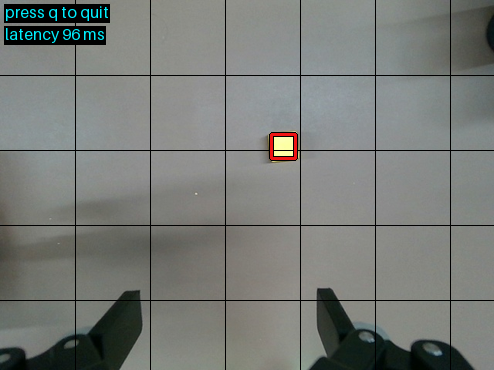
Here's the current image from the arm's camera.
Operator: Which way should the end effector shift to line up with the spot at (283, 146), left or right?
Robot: It's right for the spot at (283, 146).
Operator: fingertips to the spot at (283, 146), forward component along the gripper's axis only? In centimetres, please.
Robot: 37.7 centimetres forward.
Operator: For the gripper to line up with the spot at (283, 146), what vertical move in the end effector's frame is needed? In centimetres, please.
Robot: Looks like 8.8 centimetres up.
